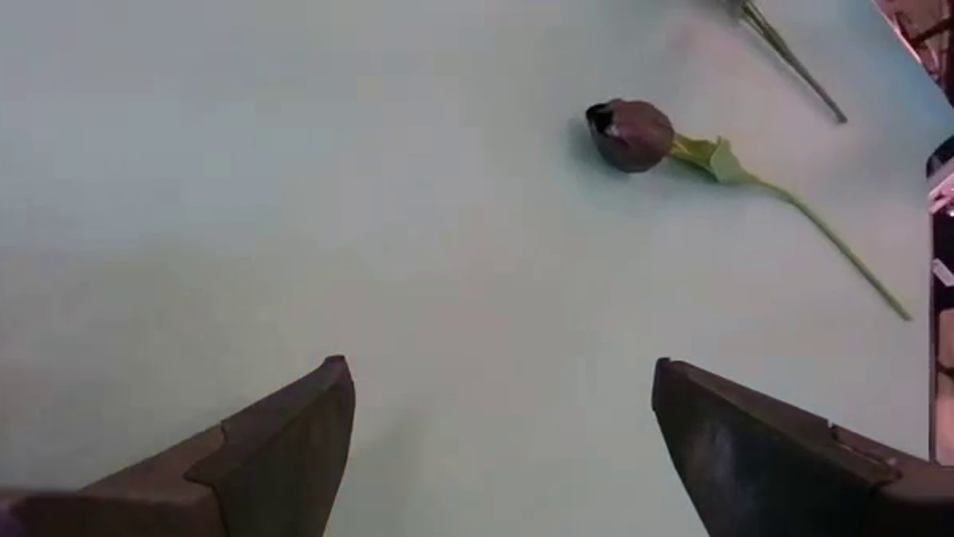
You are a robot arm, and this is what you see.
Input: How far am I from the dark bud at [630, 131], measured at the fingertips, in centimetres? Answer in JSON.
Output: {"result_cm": 18.6}
